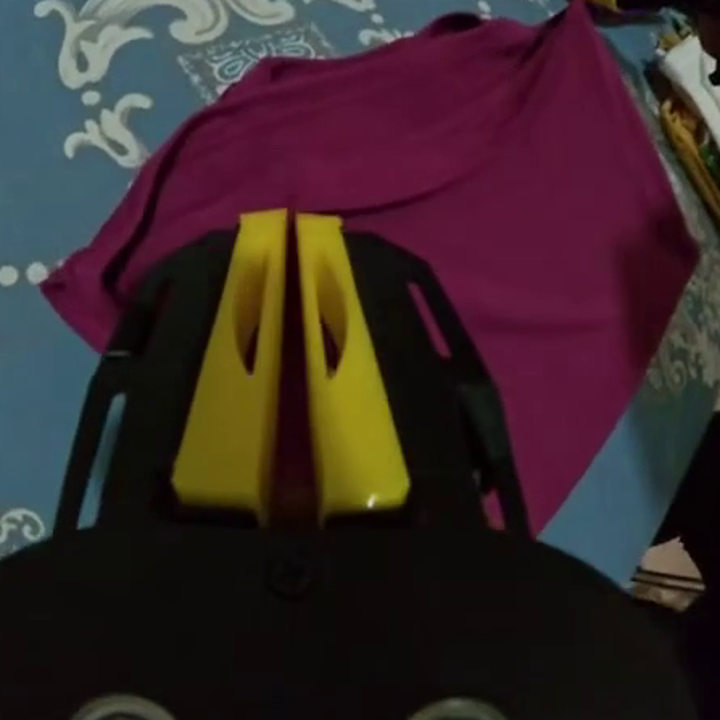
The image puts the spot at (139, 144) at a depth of 11 inches.
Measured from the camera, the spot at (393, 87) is 14 inches away.
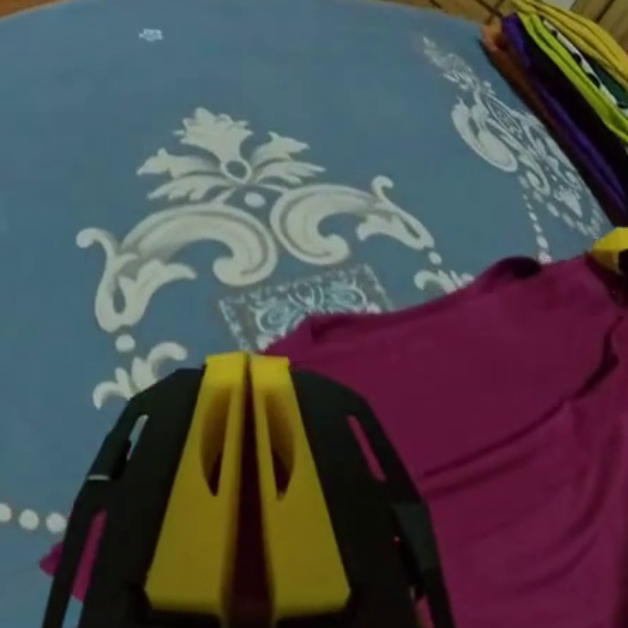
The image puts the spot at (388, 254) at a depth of 15 inches.
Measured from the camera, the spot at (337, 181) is 16 inches away.
